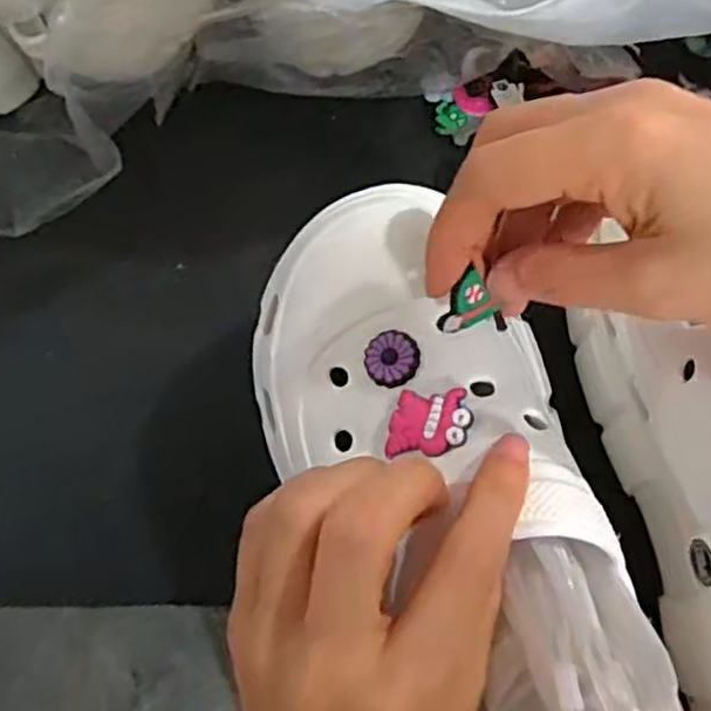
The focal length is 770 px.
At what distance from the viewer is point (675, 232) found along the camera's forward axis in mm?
192

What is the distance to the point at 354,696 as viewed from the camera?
0.687ft

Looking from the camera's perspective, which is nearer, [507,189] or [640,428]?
[507,189]

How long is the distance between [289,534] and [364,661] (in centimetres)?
3.8

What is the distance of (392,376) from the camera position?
0.265 m

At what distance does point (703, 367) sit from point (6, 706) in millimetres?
1184

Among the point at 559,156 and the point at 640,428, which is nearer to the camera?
the point at 559,156

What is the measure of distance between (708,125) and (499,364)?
0.342ft

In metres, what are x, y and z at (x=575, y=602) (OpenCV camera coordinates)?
(0.067, 0.074, 0.233)

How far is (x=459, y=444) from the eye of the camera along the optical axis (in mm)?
250

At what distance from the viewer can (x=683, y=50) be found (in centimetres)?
42.0

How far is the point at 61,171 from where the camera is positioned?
429mm

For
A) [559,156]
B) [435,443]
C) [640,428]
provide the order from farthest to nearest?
[640,428], [435,443], [559,156]

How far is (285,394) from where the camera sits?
0.949 feet

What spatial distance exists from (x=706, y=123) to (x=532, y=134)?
4.6cm

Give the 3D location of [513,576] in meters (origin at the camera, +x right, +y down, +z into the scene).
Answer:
(0.052, 0.070, 0.248)

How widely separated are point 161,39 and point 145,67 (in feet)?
0.052

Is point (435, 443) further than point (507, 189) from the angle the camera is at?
Yes

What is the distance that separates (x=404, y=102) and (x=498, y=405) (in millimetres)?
232

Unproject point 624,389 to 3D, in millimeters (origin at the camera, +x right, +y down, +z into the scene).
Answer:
(109, 13, 300)

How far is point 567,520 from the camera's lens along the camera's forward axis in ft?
0.772

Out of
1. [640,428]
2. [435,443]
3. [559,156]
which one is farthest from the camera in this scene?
[640,428]

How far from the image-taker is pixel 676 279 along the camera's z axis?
19.6 cm
